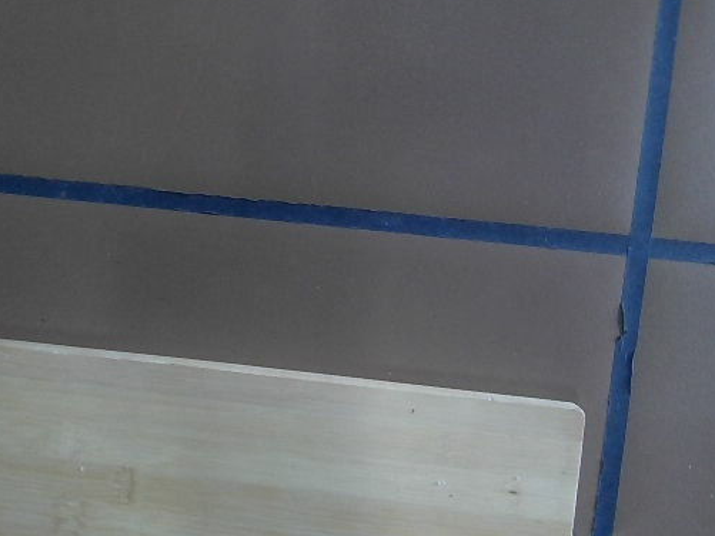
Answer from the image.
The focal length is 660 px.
Find the distance between point [481, 515] and the camera.
Answer:
31.5 cm
How far off is point [588, 451] from whoever took this picture?
Answer:
32.6 cm
Depth estimate for point [114, 46], please.
Answer:
33.7 cm
depth from camera for point [710, 338]
Answer:
32.3 cm
Would you say point [701, 260] sits under 70 cm away from the camera? Yes or no?
Answer:
yes
What is the distance between the camera and point [321, 27]?
Answer:
33.2 cm
How far does point [308, 250] lie from the point of view of this shot?
Answer:
33.2 cm
